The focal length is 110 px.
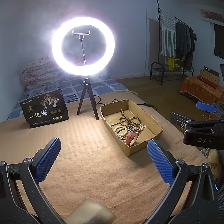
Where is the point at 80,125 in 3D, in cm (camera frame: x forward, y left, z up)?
(47.9, 14.7, -6.5)

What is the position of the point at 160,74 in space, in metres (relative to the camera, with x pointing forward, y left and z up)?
(2.293, -1.206, 0.906)

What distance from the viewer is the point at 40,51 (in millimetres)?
1041

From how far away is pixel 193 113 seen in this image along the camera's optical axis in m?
1.080

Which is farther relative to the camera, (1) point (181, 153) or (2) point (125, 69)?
(2) point (125, 69)

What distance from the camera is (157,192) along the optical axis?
0.235 m

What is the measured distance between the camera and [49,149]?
0.083m

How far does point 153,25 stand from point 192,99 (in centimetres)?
168.8

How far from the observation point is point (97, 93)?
0.774 meters

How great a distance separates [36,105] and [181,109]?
1466 mm

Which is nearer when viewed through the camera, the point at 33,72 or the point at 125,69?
the point at 33,72

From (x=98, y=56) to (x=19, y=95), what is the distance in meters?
0.974

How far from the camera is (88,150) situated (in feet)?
1.207

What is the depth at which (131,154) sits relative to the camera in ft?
1.177

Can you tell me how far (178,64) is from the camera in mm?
1809

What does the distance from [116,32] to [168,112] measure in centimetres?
152.8

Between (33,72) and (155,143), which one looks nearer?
(155,143)
